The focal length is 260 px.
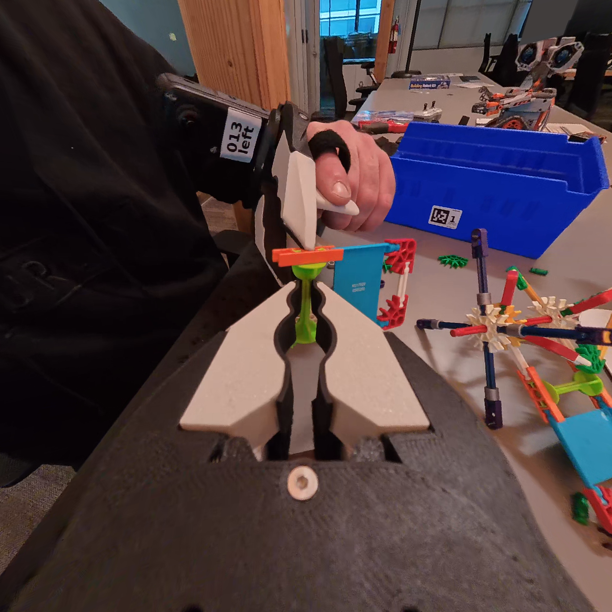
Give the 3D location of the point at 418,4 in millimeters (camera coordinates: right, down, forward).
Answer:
(826, -2214, 1889)

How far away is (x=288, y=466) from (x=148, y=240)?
0.996 feet

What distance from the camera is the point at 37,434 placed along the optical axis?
0.242 meters

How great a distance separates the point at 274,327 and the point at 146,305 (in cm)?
25.7

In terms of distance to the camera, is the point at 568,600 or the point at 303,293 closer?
the point at 568,600

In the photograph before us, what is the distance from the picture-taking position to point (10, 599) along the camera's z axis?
14.0 centimetres

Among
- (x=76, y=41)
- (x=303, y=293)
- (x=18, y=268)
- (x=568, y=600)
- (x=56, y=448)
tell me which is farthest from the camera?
(x=56, y=448)

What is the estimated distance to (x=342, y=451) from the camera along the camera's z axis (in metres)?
0.192

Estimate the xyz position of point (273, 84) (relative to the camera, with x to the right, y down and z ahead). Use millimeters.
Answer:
(-78, -526, 610)

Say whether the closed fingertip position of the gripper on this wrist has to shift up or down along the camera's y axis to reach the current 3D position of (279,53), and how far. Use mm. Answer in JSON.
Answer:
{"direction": "up", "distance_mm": 581}

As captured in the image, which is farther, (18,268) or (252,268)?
(252,268)

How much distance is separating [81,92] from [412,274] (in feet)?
1.288

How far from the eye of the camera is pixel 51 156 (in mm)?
208

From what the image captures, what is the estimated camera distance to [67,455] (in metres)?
0.279

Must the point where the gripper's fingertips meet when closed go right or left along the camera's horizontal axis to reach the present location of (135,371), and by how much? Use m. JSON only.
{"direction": "left", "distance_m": 0.195}

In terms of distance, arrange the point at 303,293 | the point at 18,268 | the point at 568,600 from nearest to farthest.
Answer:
the point at 568,600, the point at 303,293, the point at 18,268

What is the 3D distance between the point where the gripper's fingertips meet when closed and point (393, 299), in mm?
69

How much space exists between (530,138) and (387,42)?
15.923 ft

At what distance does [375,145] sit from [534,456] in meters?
0.273

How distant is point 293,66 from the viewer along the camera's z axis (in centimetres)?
401.7

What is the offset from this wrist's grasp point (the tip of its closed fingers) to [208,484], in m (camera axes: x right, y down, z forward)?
(-0.019, 0.049, -0.103)

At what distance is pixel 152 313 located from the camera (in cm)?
29.7

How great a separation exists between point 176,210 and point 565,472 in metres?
0.439

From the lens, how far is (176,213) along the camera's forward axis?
0.314m

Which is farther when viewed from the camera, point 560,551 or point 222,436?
point 560,551

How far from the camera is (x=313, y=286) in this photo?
124 millimetres

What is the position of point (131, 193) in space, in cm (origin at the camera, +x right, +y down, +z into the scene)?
(-17.6, -11.3, 25.9)
